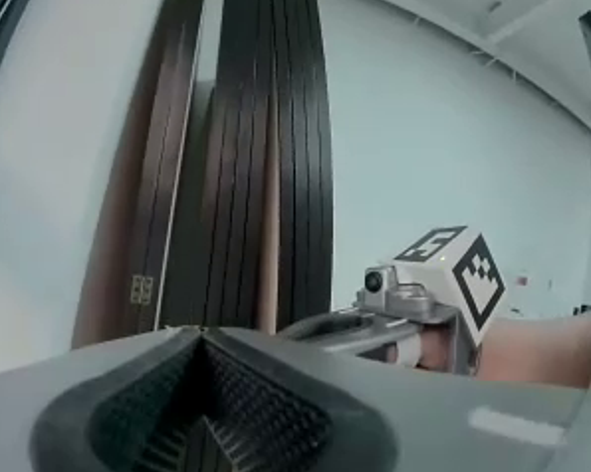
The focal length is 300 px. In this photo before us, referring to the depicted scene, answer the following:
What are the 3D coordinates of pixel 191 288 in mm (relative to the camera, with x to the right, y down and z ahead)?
(-207, 113, 592)

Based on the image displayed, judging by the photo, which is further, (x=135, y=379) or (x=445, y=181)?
(x=445, y=181)

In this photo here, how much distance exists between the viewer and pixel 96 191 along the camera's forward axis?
0.417 meters

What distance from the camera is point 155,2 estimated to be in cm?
42.2

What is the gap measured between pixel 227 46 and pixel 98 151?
0.398 meters

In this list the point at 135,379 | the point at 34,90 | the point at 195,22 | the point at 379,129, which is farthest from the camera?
the point at 379,129

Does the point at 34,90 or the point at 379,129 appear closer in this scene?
the point at 34,90

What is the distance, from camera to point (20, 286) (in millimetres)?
358

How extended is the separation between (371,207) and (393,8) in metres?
1.403

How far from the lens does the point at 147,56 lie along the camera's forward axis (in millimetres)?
467

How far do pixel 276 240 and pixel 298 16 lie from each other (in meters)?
0.559

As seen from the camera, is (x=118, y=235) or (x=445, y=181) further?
(x=445, y=181)

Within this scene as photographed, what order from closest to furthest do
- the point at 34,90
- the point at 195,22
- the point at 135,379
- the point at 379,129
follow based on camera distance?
the point at 135,379
the point at 34,90
the point at 195,22
the point at 379,129

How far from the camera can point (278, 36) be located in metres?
0.631

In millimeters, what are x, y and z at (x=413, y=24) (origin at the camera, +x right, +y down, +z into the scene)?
(921, -1401, 1841)

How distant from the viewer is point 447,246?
0.234 meters

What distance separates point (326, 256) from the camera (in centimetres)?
68.6

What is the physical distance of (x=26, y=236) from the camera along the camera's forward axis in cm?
35.6

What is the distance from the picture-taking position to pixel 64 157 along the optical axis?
0.370 meters

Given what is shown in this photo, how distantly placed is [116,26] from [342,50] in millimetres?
1586

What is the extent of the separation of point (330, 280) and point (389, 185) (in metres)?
1.208

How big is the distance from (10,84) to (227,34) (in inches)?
19.07

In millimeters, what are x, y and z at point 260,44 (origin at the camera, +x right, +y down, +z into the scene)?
(-58, -444, 615)
